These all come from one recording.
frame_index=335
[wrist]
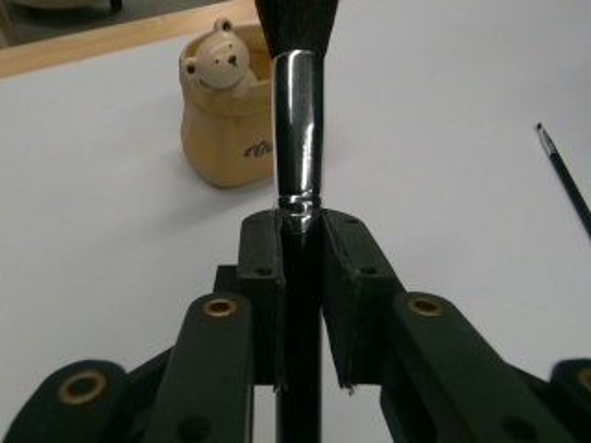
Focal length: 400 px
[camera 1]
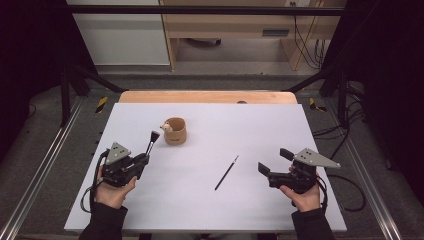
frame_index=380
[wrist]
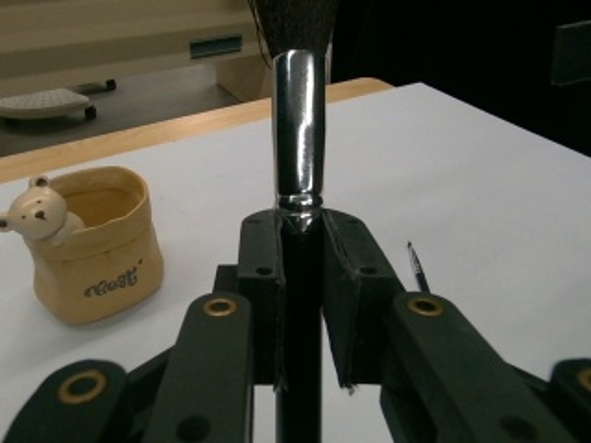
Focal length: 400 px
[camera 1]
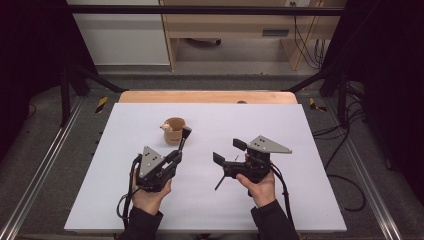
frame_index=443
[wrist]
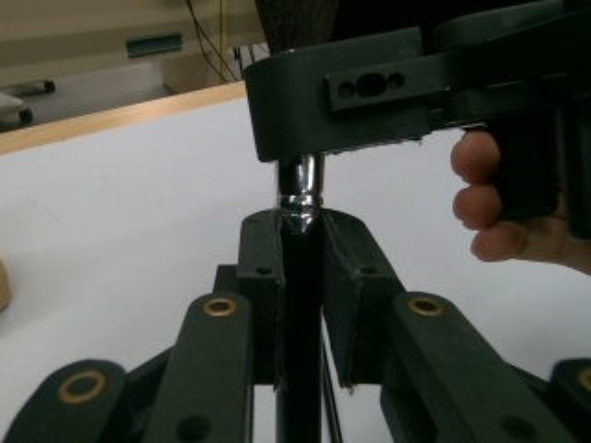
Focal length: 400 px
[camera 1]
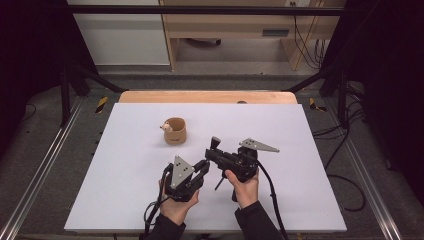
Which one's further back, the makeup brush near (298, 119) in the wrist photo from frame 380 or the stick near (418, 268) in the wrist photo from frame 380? The stick, I'd say.
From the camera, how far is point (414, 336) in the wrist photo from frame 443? Maybe 6cm.
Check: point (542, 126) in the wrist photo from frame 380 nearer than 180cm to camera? yes
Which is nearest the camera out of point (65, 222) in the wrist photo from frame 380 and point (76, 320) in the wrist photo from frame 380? It's point (65, 222) in the wrist photo from frame 380.
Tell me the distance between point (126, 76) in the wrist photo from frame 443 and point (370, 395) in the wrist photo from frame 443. About 233cm apart.
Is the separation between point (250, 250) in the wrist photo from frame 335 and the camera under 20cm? yes
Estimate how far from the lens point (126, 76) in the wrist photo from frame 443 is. It's 214cm away.
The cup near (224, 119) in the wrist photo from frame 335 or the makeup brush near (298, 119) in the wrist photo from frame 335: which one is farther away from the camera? It would be the cup.
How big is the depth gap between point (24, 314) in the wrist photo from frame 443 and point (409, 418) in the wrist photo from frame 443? About 16cm further away.
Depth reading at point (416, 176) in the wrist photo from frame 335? The camera is 29cm from point (416, 176) in the wrist photo from frame 335.
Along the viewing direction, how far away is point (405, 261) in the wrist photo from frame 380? 33cm or so.
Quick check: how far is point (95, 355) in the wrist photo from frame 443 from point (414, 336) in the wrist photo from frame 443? Close to 21cm.
